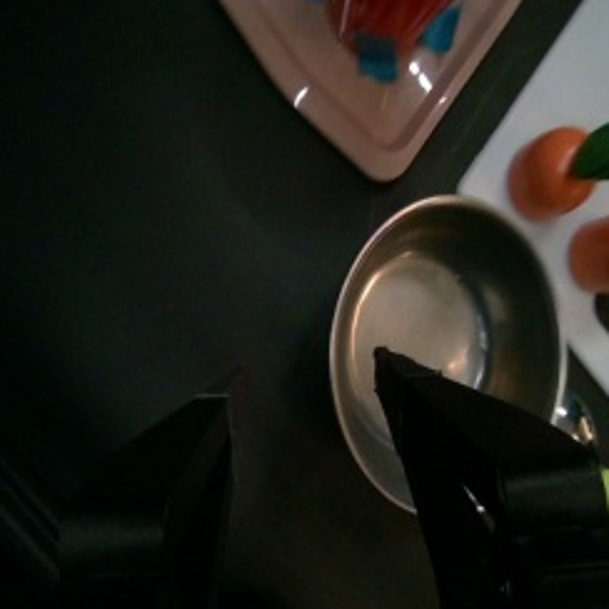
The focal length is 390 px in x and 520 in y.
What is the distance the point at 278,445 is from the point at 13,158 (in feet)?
0.663

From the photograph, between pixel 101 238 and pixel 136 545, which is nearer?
pixel 136 545

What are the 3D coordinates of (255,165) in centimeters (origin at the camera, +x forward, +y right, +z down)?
(23.3, -2.9, -6.2)

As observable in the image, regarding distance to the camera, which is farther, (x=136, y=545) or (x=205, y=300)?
(x=205, y=300)

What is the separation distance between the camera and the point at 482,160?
23.9 centimetres

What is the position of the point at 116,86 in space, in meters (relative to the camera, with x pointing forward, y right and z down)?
(0.232, -0.112, -0.097)

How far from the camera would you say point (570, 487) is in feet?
0.233

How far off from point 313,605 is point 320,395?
0.312ft

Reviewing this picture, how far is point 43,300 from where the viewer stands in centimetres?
23.1

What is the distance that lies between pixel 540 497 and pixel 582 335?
0.692ft

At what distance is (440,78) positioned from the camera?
0.781 ft

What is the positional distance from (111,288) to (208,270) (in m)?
0.058

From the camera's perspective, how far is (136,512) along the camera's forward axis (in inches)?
2.76

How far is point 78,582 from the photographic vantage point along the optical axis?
0.223ft

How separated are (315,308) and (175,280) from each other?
83 mm

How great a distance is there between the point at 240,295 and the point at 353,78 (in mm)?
119

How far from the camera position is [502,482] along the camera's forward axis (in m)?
0.071

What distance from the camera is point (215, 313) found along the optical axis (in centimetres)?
23.2

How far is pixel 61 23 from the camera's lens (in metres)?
0.232

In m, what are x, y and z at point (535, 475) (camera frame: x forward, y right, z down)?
(0.072, 0.043, 0.024)
